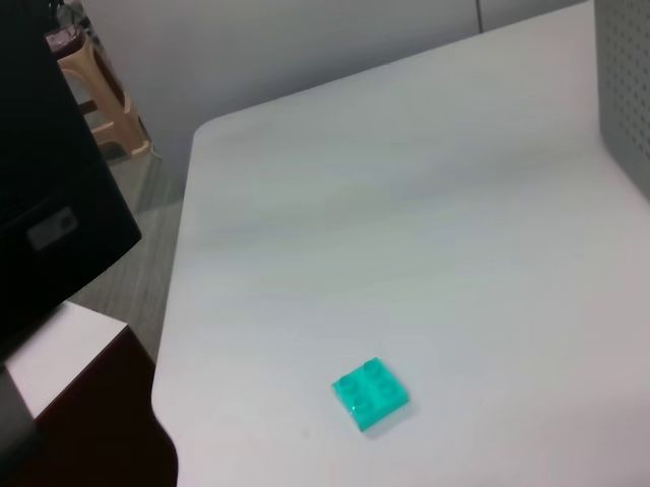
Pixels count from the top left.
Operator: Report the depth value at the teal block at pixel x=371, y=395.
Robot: roughly 33.0cm
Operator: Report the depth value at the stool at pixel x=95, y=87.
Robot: roughly 230.7cm
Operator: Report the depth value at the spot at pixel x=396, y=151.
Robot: roughly 52.2cm
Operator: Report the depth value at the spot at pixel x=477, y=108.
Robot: roughly 53.6cm
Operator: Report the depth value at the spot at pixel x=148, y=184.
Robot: roughly 225.8cm
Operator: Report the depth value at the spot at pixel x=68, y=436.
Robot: roughly 73.6cm
